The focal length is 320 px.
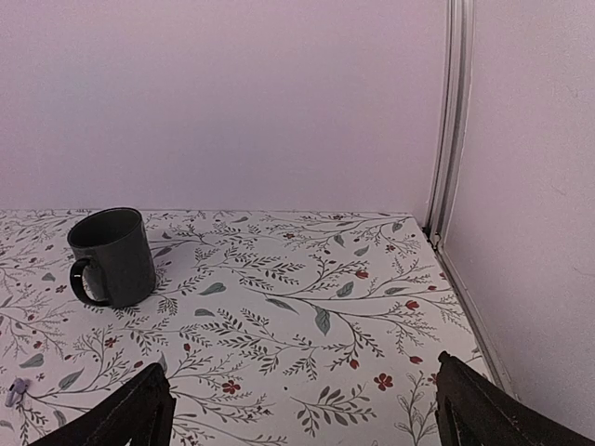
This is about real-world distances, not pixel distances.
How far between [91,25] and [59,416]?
55.1cm

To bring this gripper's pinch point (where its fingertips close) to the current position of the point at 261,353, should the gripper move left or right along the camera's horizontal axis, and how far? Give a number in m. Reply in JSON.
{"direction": "left", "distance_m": 0.035}

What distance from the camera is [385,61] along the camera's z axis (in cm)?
40.1

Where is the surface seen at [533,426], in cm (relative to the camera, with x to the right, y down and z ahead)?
(5.4, 4.7, 4.8)

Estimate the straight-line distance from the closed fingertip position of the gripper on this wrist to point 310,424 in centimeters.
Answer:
14.9

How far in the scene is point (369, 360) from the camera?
10.14 inches

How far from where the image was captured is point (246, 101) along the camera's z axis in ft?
1.444

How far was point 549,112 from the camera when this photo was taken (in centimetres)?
21.1

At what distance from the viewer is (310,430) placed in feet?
0.655

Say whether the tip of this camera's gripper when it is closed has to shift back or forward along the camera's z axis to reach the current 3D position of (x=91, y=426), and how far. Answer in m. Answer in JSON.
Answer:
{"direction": "back", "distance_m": 0.039}

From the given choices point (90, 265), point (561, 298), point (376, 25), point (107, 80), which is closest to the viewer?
point (561, 298)

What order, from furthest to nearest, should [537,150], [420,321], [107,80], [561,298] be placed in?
1. [107,80]
2. [420,321]
3. [537,150]
4. [561,298]

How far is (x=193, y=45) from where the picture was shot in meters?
0.401

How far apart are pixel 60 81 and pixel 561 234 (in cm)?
73.8

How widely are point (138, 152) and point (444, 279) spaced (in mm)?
503

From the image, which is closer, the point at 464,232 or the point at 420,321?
the point at 420,321

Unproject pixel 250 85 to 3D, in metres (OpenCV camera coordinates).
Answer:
(-0.070, -0.196, 0.429)

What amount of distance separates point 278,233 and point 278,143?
0.135 metres

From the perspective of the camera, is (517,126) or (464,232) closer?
(517,126)

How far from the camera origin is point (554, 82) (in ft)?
0.646

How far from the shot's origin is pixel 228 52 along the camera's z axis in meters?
0.407

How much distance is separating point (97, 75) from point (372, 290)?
1.764 ft

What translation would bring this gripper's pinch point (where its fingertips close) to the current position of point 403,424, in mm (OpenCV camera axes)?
(78, 102, 105)

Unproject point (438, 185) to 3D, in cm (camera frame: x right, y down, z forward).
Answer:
(21.8, -5.6, 46.1)

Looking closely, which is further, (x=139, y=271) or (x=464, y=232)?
(x=464, y=232)

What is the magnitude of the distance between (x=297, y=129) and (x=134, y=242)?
0.922 feet

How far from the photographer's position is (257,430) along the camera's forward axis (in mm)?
199
